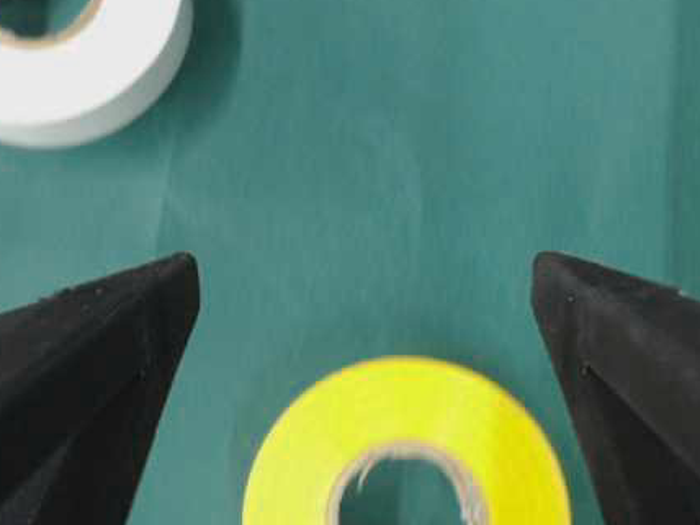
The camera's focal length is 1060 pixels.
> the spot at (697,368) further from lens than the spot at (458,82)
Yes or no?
No
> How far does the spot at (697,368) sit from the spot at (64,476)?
7.3 cm
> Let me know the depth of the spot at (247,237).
27.6 cm
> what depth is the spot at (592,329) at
12.7 cm
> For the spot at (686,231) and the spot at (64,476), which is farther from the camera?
The spot at (686,231)
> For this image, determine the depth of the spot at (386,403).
24.7 cm
